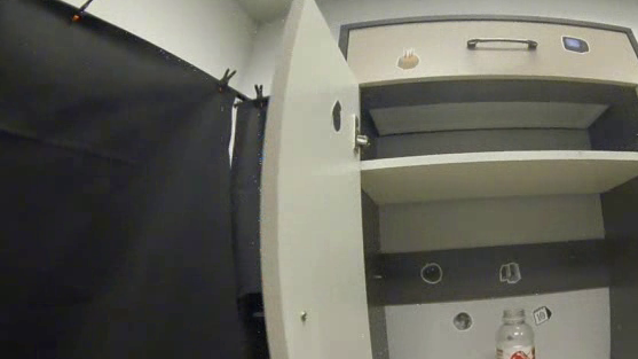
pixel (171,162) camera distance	99.2 centimeters
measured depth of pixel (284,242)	24.8 centimeters
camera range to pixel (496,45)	50.4 centimeters
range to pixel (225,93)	122.3 centimeters
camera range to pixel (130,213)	84.4 centimeters
